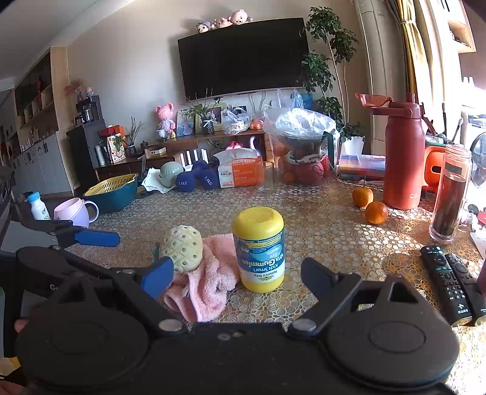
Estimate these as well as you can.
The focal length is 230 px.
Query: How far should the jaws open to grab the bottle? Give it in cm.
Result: 5.9
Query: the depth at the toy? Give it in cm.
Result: 29.2
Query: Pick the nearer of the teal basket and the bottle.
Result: bottle
